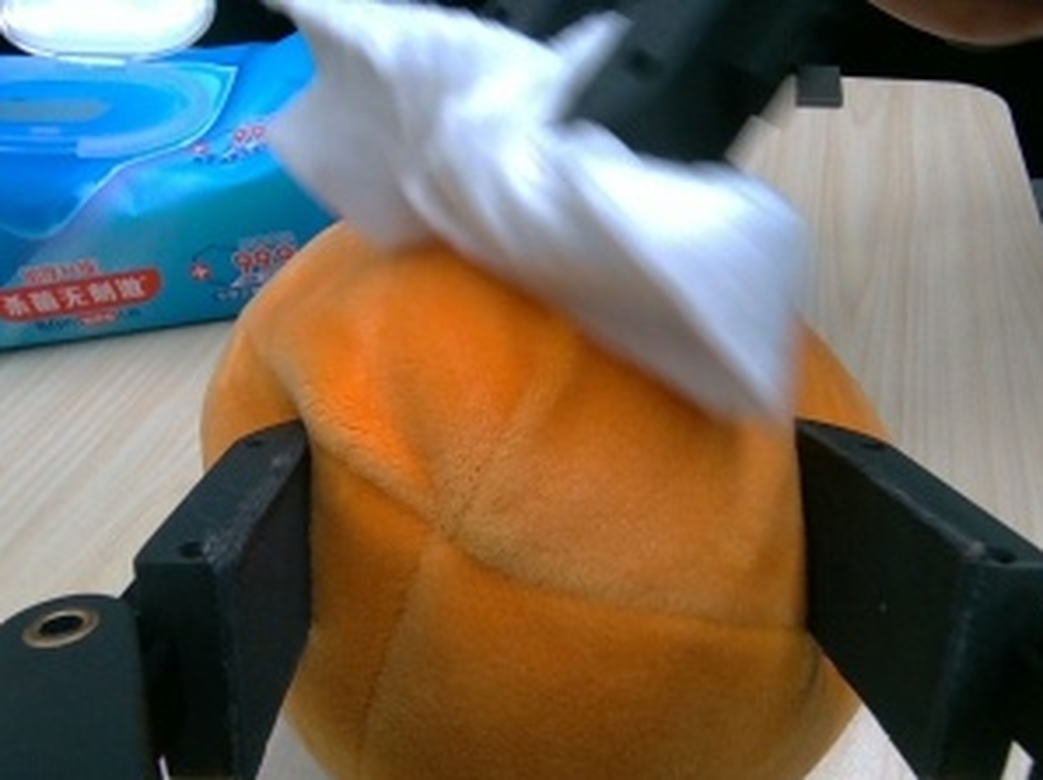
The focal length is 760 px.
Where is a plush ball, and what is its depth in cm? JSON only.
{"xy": [565, 680], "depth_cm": 7.6}
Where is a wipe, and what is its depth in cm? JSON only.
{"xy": [428, 138], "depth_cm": 7.9}
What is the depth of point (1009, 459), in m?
0.210
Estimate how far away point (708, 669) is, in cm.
7.8
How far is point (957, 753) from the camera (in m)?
0.070
